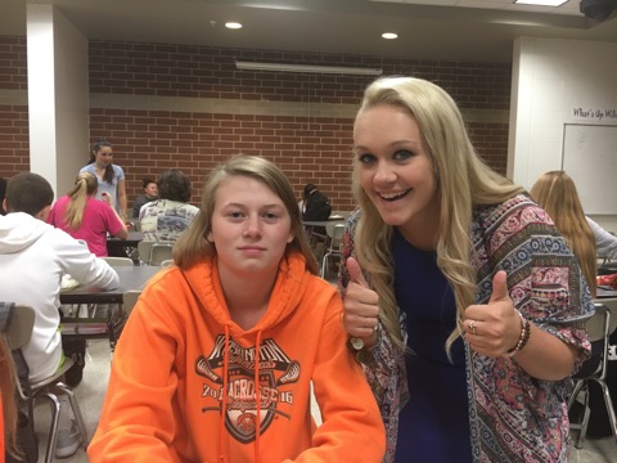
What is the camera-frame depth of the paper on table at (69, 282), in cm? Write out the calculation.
Edges: (60, 283), (79, 283)
Real size across the line of sight ≈ 9.1 cm
Size in pixels = 79 − 60 = 19 px
Focal length ≈ 530 px
Distance = focal length × real size ÷ size in pixels = 530 × 9.1 ÷ 19 = 253.8 cm
